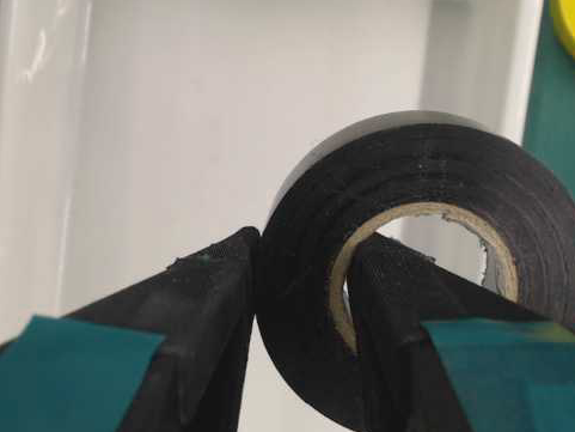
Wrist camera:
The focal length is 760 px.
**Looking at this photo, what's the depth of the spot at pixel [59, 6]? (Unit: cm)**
34.9 cm

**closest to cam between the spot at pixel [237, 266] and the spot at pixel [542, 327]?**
the spot at pixel [542, 327]

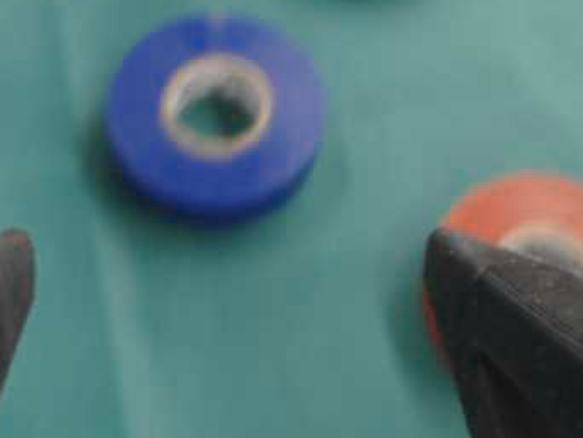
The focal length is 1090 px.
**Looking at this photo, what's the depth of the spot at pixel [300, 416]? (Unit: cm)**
34.6 cm

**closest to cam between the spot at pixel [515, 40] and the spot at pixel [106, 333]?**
the spot at pixel [106, 333]

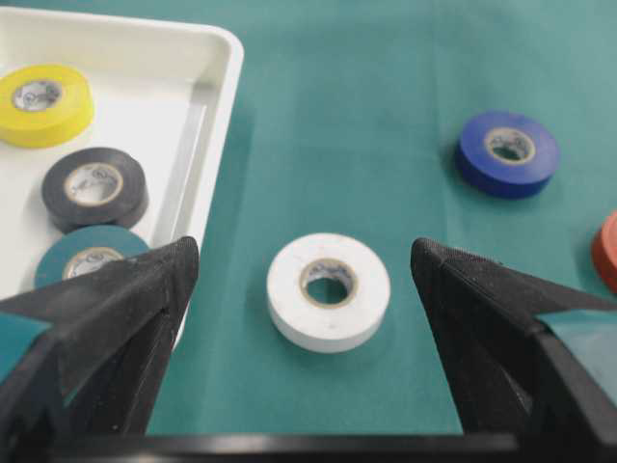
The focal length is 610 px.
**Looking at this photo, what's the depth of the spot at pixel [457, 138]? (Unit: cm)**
48.5 cm

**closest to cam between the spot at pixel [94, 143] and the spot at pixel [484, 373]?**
the spot at pixel [484, 373]

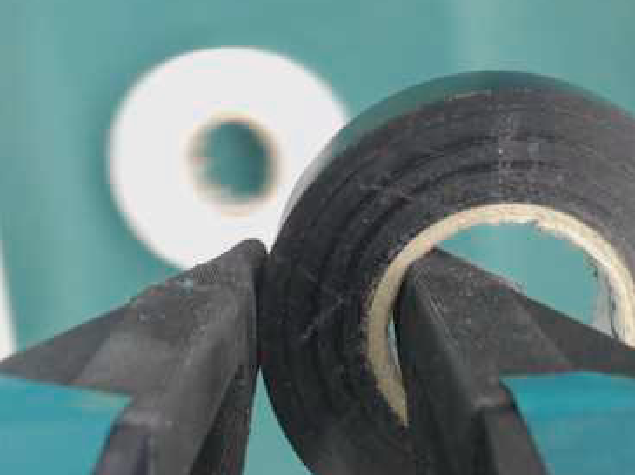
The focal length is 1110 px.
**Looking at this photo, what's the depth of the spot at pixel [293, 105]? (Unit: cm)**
36.6 cm

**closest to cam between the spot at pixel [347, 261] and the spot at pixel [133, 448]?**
the spot at pixel [133, 448]

